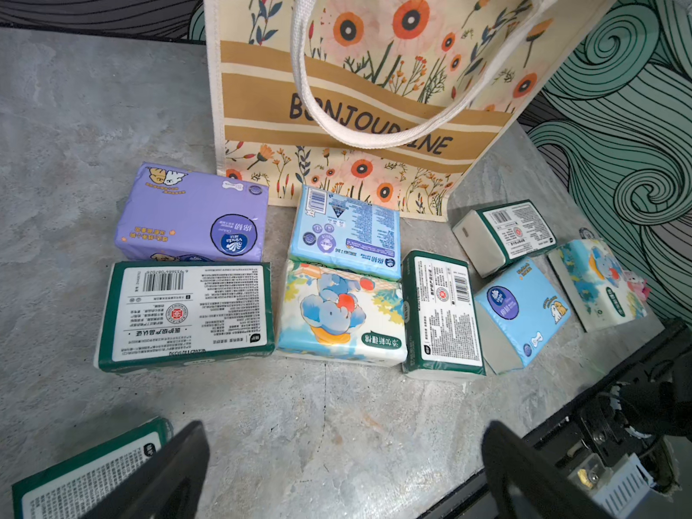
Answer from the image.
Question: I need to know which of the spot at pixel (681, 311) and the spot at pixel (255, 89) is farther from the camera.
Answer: spot at pixel (681, 311)

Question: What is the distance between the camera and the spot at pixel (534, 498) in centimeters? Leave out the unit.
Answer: 6.9

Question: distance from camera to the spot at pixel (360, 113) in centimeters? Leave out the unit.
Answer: 31.3

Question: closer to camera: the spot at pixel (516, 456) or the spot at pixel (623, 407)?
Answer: spot at pixel (516, 456)

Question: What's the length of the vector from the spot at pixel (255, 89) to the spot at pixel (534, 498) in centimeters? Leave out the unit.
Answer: 34.0

